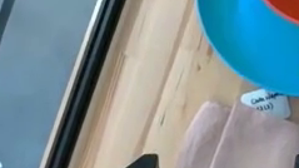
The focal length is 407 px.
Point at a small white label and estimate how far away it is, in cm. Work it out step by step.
Location: (265, 102)
Endpoints: (244, 94), (289, 109)
Span in pixels = sqrt((289 - 244)^2 + (109 - 94)^2) = 47 px
Real span: about 4.9 cm
Distance = focal length * real span / span in pixels = 407 * 4.9 / 47 = 42.4 cm
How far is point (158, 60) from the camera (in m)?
0.489
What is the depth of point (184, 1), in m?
0.484
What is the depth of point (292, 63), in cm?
40.9
